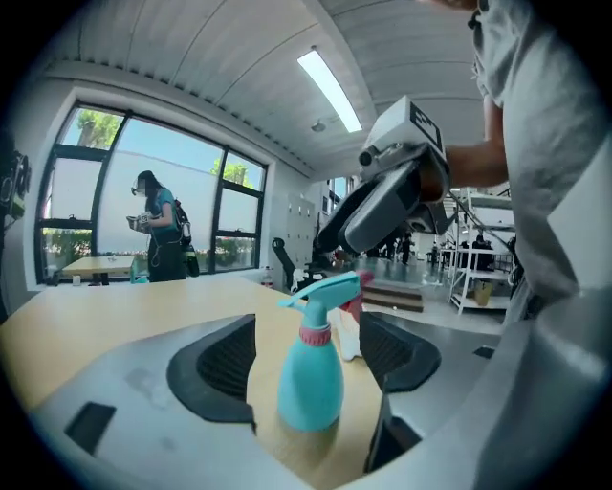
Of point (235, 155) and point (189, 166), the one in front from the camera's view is point (189, 166).
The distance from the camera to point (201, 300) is 0.43 m.
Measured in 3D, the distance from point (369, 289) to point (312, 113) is 3.12 m.
